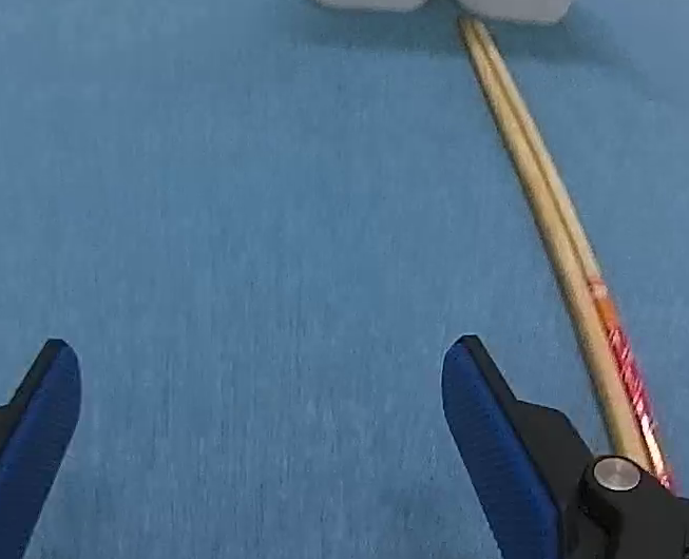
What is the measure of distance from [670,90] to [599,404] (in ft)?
0.610

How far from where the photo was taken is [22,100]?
21.2 centimetres

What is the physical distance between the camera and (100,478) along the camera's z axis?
136 mm

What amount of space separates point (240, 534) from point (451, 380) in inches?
2.27

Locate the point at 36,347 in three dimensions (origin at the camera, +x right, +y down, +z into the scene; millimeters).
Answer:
(-78, 20, 153)

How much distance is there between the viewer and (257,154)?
20.9 centimetres

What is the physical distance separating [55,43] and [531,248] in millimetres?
204

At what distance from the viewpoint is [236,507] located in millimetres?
138

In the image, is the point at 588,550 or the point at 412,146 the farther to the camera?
the point at 412,146

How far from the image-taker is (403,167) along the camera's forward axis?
0.706 feet

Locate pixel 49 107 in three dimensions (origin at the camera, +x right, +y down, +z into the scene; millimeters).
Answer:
(-108, -61, 213)

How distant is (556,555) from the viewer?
0.244 ft

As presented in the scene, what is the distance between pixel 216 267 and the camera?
0.178m

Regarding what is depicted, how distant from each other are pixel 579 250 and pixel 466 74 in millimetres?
101

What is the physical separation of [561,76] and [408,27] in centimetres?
7.3

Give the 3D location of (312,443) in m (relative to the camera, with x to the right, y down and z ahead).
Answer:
(-0.007, 0.039, 0.150)

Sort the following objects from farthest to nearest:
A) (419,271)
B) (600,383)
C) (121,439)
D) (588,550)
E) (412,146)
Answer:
(412,146), (419,271), (600,383), (121,439), (588,550)

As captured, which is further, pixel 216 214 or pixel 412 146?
pixel 412 146

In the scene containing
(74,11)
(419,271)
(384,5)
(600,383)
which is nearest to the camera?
(600,383)

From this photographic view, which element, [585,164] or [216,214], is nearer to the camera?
[216,214]

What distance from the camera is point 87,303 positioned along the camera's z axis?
6.48 inches

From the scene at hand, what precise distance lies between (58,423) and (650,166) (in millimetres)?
226

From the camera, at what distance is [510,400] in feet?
0.334
